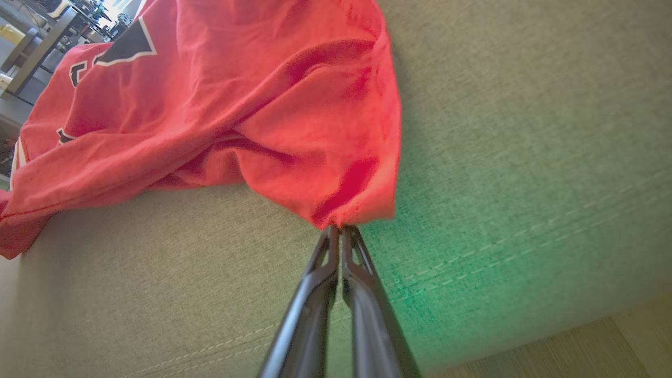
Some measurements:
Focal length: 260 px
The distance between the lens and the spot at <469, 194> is 0.102 m.
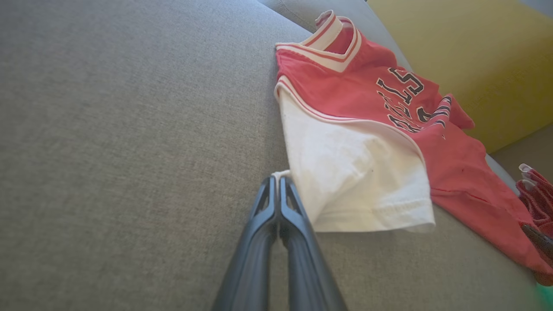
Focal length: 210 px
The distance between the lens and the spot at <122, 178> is 0.094 m.
